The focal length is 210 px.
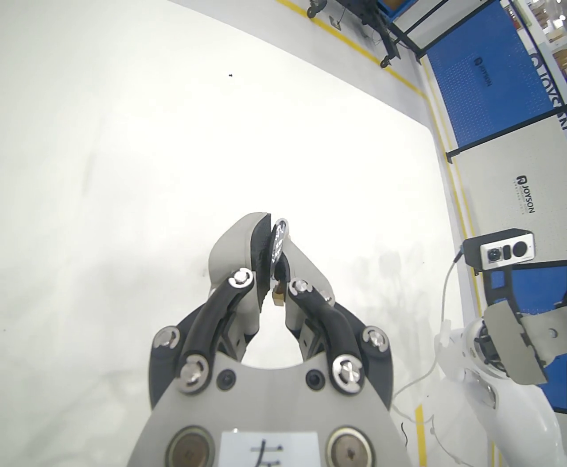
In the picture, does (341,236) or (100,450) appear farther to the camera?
(341,236)

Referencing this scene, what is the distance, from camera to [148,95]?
19.1 cm

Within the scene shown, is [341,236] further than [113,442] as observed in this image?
Yes

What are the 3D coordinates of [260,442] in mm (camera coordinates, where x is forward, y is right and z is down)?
(46, -4, 48)

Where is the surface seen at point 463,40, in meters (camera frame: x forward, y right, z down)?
(2.157, 2.179, -2.249)

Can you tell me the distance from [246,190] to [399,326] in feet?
1.11

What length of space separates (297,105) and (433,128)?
3055 millimetres

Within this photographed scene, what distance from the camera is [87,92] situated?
16.6cm

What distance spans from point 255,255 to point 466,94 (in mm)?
3439

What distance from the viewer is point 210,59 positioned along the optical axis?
0.755 feet

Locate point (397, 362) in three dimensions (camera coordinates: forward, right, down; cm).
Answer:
(33.6, 20.0, 21.2)

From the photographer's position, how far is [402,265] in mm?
372

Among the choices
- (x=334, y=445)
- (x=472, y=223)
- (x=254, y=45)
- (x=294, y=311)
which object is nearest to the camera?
(x=334, y=445)

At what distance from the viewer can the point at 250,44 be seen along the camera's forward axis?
26.4 centimetres

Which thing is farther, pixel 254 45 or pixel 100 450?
pixel 254 45

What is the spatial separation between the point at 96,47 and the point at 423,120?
3043mm

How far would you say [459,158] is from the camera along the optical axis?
2374mm

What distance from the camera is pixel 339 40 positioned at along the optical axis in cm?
167.1

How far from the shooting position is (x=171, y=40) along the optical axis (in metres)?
0.21

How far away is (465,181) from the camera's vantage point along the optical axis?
2.33 m

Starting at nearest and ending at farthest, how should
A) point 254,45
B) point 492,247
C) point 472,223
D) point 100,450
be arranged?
point 100,450, point 492,247, point 254,45, point 472,223

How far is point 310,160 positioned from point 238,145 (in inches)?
4.02

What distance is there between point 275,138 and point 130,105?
152 mm
